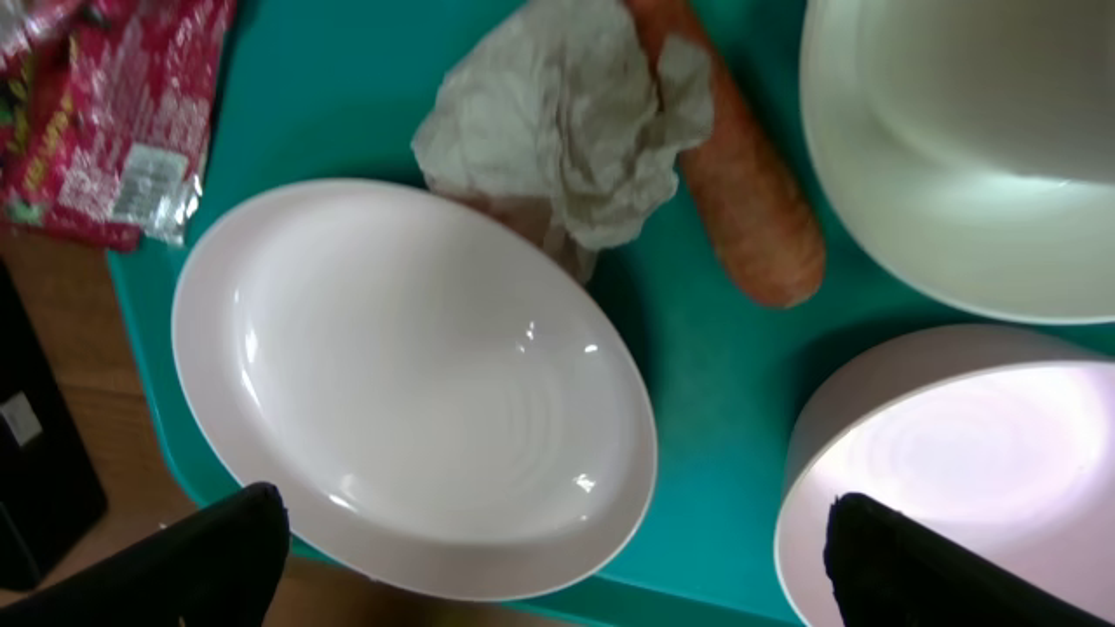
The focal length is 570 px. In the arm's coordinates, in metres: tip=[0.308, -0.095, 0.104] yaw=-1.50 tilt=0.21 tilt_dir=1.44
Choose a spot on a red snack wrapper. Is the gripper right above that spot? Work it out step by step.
Red snack wrapper: at (117, 84)
Going straight down, the gripper lands at: (621, 288)
Error right in the picture ≈ -0.160 m
Error up in the picture ≈ 0.064 m
Picture right, in the arm's axes = (cos(yaw), sin(yaw)) = (cos(-1.50), sin(-1.50)) = (0.071, -0.997)
Picture up, in the arm's axes = (-sin(yaw), cos(yaw)) = (0.997, 0.071)
Move = error right × picture right + error up × picture up = -0.160 × (0.071, -0.997) + 0.064 × (0.997, 0.071) = (0.052, 0.164) m
Target = tip + move = (0.308, -0.095) + (0.052, 0.164) = (0.360, 0.069) m
Distance to move = √(0.052² + 0.164²) = 0.172 m
Lined up (within 0.02 m)? 0.172 ≥ 0.02, so no
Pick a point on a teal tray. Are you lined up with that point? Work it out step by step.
Teal tray: at (338, 67)
Going straight down, the gripper lands at: (621, 288)
Error right in the picture ≈ -0.095 m
Error up in the picture ≈ 0.069 m
Picture right, in the arm's axes = (cos(yaw), sin(yaw)) = (cos(-1.50), sin(-1.50)) = (0.071, -0.997)
Picture up, in the arm's axes = (-sin(yaw), cos(yaw)) = (0.997, 0.071)
Move = error right × picture right + error up × picture up = -0.095 × (0.071, -0.997) + 0.069 × (0.997, 0.071) = (0.062, 0.100) m
Target = tip + move = (0.308, -0.095) + (0.062, 0.100) = (0.370, 0.005) m
Distance to move = √(0.062² + 0.100²) = 0.118 m
Lined up (within 0.02 m)? 0.118 ≥ 0.02, so no
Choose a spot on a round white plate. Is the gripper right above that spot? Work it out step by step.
Round white plate: at (412, 384)
Going straight down, the gripper lands at: (621, 288)
Error right in the picture ≈ -0.078 m
Error up in the picture ≈ -0.045 m
Picture right, in the arm's axes = (cos(yaw), sin(yaw)) = (cos(-1.50), sin(-1.50)) = (0.071, -0.997)
Picture up, in the arm's axes = (-sin(yaw), cos(yaw)) = (0.997, 0.071)
Move = error right × picture right + error up × picture up = -0.078 × (0.071, -0.997) + (-0.045) × (0.997, 0.071) = (-0.050, 0.075) m
Target = tip + move = (0.308, -0.095) + (-0.050, 0.075) = (0.258, -0.020) m
Distance to move = √((-0.050)² + 0.075²) = 0.090 m
Lined up (within 0.02 m)? 0.090 ≥ 0.02, so no
